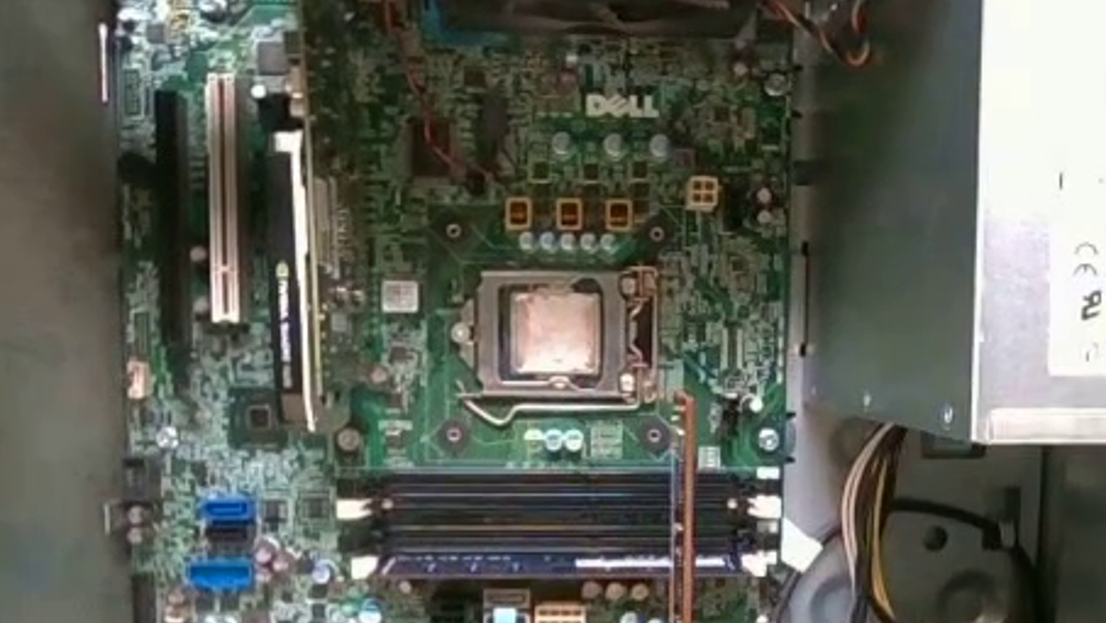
Does the width of the square silver processor chip @ (555, 321) exceed 2 cm?
Yes.
distance camera the motherboard @ (440, 262)
Tell me briefly.
The depth is 35.6 cm.
How far into the scene is the square silver processor chip @ (555, 321), counting from the camera? Tell me briefly.
Depth: 35.5 cm.
